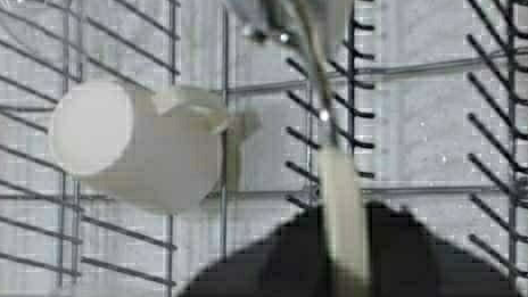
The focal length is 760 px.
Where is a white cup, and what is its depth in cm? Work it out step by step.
Pixel: (128, 142)
Endpoints: (56, 107), (221, 166)
Span in the image = √((221 − 56)² + (166 − 107)²) = 175 px
Actual span ≈ 10.3 cm
Depth = focal length × actual span ÷ span in the image = 760 × 10.3 ÷ 175 = 44.7 cm
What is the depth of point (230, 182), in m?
0.495
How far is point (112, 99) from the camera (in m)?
0.410
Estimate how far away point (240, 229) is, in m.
0.494
